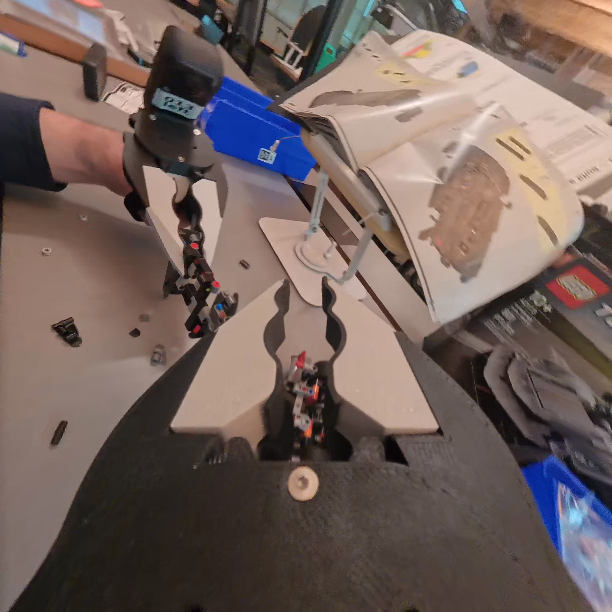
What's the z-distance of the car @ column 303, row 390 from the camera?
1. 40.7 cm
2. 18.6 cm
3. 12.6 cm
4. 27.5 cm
4
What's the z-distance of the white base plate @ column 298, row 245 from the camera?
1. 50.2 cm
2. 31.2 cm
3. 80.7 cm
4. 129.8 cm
1
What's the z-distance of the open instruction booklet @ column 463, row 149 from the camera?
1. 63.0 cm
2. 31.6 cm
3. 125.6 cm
2
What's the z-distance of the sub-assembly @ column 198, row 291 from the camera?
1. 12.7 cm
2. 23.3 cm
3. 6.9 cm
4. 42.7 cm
2
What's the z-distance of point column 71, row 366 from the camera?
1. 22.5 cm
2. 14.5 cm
1
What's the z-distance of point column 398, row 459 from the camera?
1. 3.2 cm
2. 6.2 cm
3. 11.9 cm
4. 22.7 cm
2
